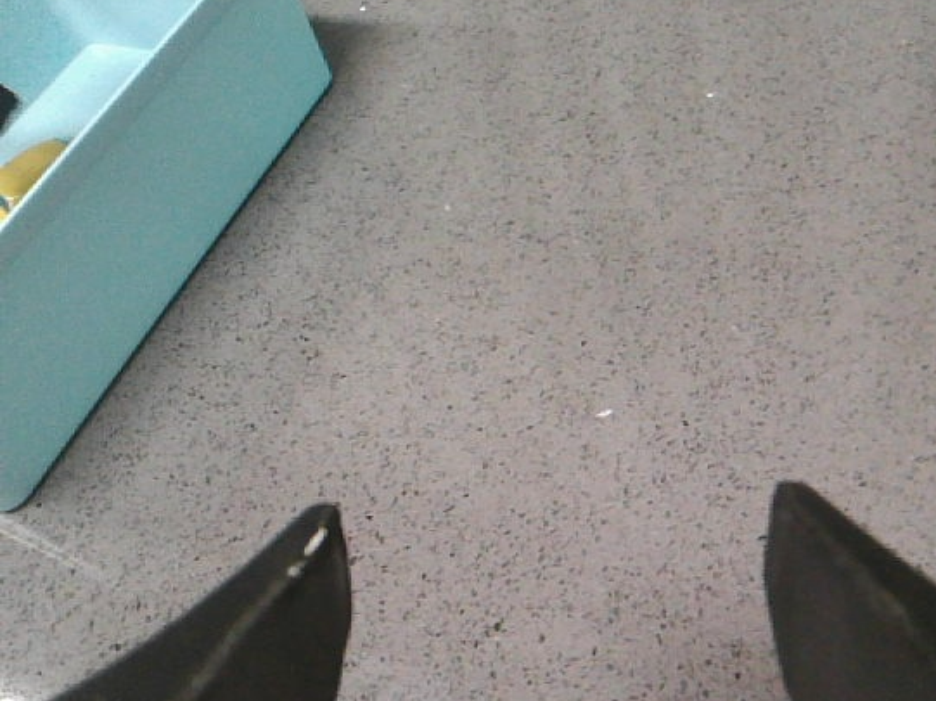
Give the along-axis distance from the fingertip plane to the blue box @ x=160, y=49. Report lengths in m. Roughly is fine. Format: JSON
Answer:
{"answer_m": 0.32}
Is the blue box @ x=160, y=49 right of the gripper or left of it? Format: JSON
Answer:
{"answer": "left"}
